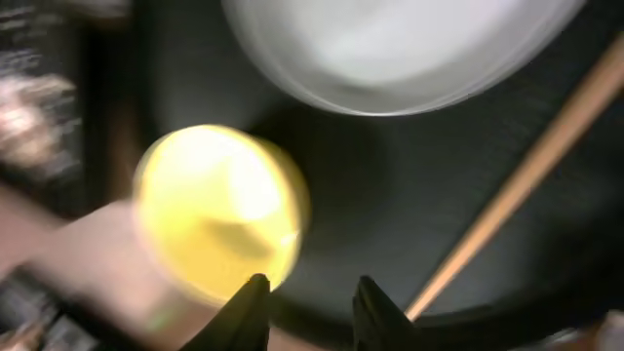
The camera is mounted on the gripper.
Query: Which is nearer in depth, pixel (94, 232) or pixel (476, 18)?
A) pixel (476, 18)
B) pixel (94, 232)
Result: A)
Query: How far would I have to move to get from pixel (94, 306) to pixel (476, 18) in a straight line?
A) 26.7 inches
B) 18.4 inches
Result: B)
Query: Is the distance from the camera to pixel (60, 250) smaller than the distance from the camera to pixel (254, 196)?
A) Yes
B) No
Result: B)
